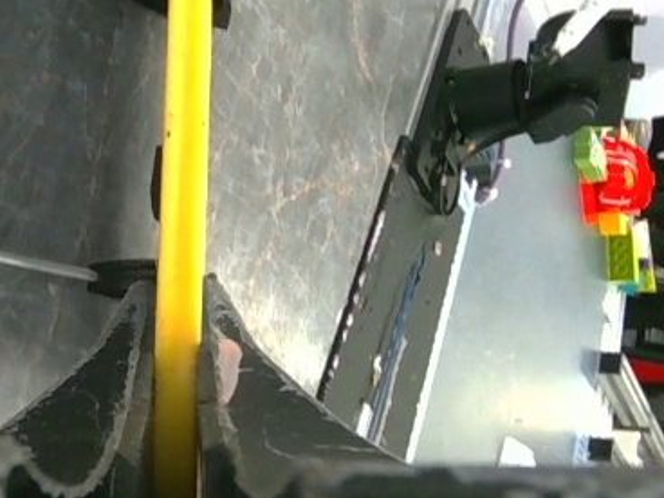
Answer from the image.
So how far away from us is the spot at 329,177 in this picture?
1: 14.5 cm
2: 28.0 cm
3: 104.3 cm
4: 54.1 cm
4

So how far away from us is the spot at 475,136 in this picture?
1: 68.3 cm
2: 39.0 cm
1

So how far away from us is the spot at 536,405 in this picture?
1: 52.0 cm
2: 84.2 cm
2

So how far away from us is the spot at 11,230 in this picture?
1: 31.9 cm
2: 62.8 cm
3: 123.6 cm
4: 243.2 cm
1

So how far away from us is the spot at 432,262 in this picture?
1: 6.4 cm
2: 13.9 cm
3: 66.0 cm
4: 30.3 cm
3

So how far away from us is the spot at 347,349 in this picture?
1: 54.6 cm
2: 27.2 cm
1

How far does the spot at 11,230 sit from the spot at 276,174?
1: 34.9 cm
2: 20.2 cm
2

